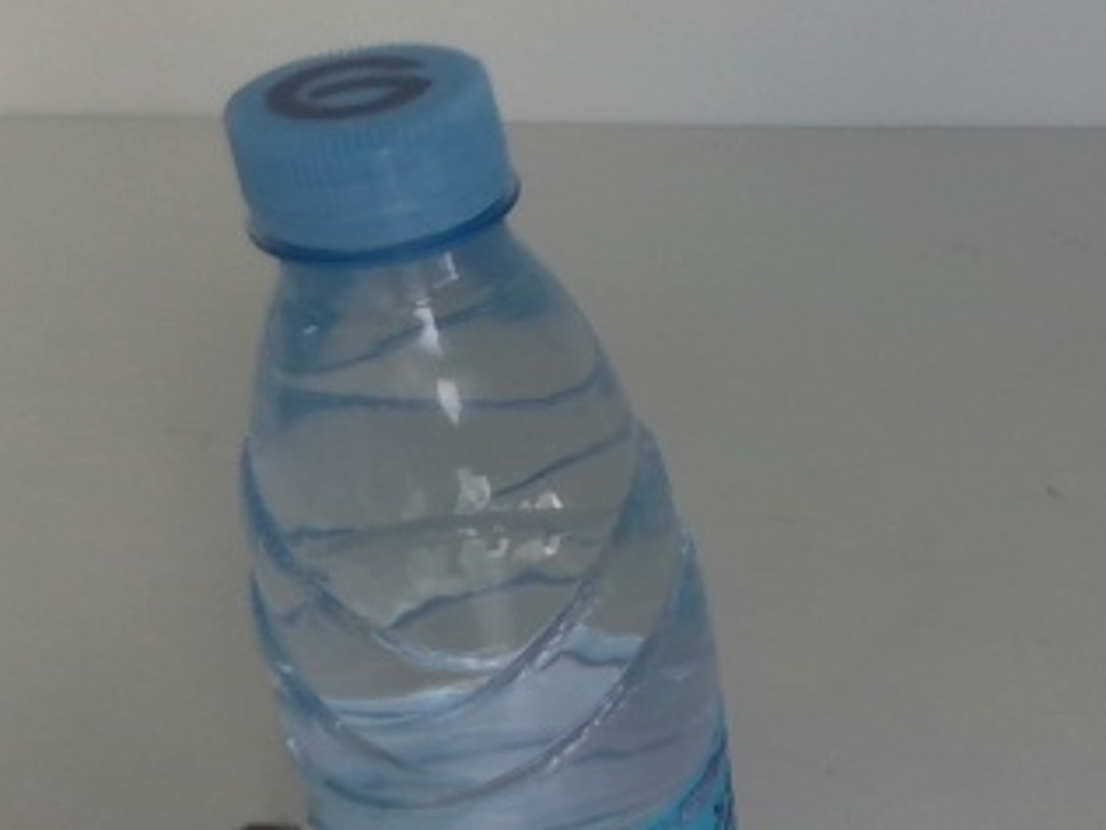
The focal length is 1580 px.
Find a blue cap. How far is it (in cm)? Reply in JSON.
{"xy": [365, 127], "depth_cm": 18.8}
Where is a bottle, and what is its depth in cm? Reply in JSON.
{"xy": [481, 614], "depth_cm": 20.0}
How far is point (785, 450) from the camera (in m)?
0.41
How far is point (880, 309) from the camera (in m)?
0.46
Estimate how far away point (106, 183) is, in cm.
56.9
